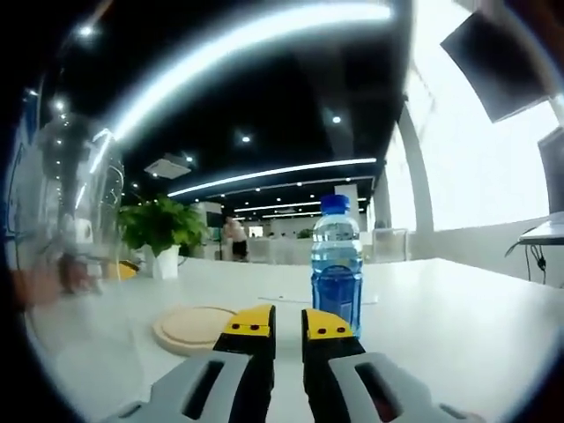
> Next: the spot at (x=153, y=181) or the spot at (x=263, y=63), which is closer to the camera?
The spot at (x=263, y=63)
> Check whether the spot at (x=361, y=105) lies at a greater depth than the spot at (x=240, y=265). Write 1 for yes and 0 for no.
1
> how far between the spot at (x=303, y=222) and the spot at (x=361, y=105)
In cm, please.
338 centimeters
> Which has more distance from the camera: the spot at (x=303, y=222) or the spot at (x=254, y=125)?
The spot at (x=303, y=222)
